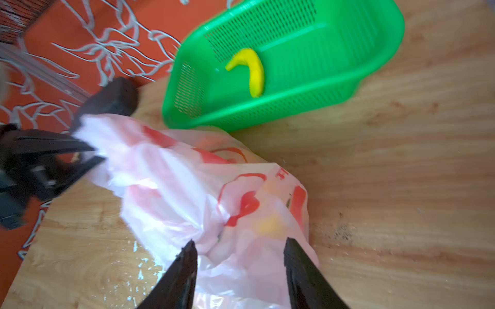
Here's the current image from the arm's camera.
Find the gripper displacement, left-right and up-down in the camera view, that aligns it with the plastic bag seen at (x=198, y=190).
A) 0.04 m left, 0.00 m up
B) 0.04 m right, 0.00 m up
A)
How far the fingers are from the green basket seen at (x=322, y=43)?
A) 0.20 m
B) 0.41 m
B)
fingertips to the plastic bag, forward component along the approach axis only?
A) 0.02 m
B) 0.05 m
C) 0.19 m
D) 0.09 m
B)
